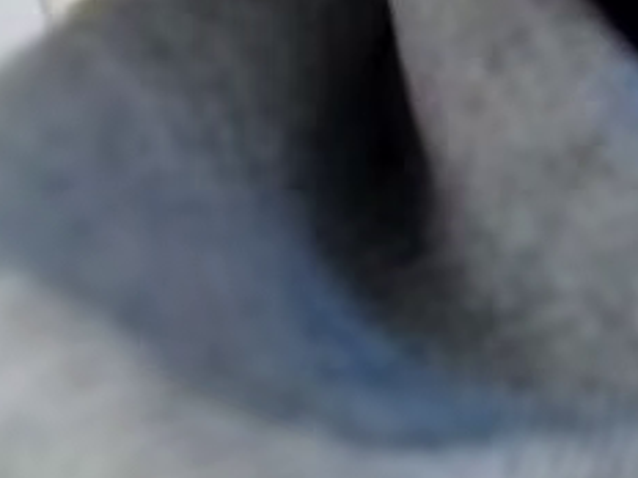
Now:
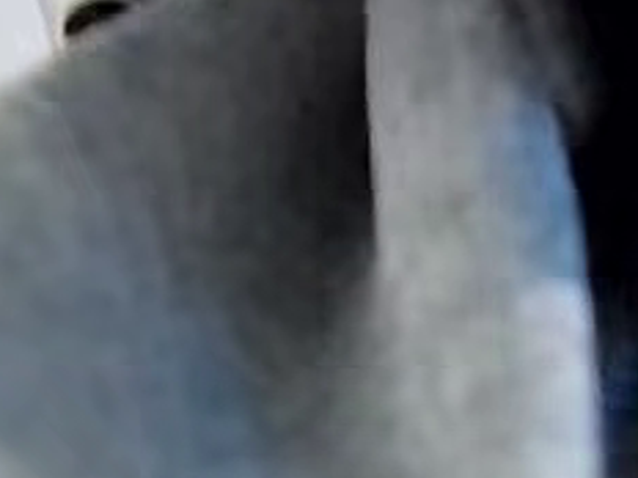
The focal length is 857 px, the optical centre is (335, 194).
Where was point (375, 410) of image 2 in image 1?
moved
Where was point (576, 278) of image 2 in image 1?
moved
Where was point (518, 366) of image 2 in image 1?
moved
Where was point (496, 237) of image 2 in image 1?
moved
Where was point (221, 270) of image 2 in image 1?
moved
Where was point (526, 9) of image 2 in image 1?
moved
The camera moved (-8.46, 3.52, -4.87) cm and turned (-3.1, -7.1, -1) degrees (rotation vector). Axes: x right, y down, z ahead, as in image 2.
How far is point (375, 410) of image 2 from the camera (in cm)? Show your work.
Match in image 1: it moved, so can't triangulate
Estimated depth: about 6.9 cm
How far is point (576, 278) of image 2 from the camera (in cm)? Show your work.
Match in image 1: it moved, so can't triangulate
Estimated depth: about 6.3 cm
